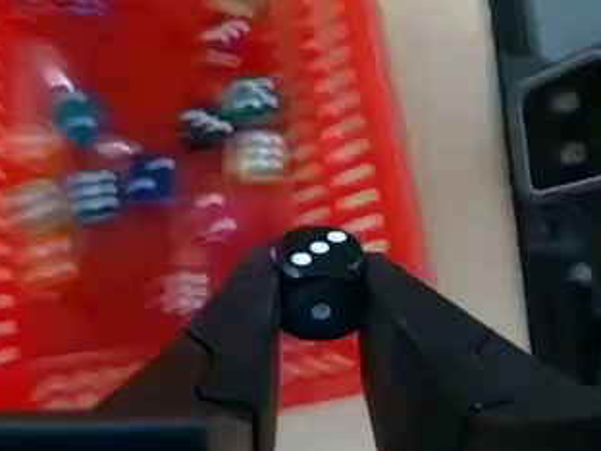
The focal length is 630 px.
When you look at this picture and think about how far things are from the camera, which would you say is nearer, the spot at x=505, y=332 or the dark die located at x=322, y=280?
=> The dark die located at x=322, y=280
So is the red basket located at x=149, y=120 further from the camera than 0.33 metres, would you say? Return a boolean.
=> False
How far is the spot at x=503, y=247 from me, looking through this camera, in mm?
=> 240 millimetres
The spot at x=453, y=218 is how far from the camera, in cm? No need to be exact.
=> 23 centimetres
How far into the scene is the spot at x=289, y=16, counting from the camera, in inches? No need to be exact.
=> 8 inches
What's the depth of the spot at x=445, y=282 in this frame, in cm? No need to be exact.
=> 23 centimetres
